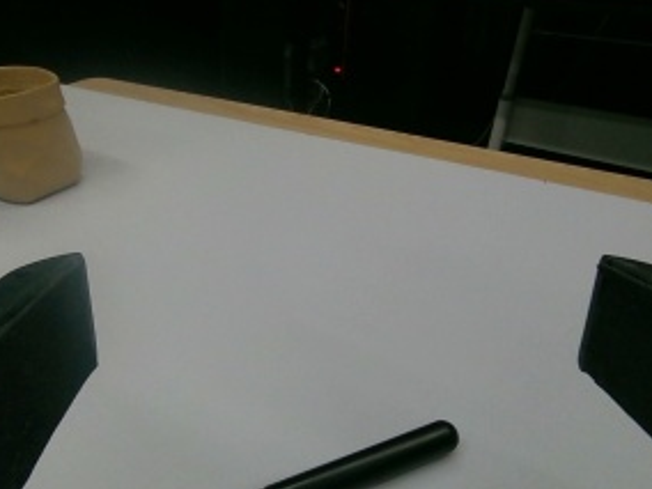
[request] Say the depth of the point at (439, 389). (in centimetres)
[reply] 21.5 cm
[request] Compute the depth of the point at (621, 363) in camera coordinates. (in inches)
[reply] 3.3 in
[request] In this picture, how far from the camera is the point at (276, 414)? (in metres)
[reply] 0.199 m
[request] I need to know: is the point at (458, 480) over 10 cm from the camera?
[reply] Yes
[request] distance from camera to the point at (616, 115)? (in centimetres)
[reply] 146.8 cm
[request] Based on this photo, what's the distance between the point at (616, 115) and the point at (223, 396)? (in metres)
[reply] 1.586 m
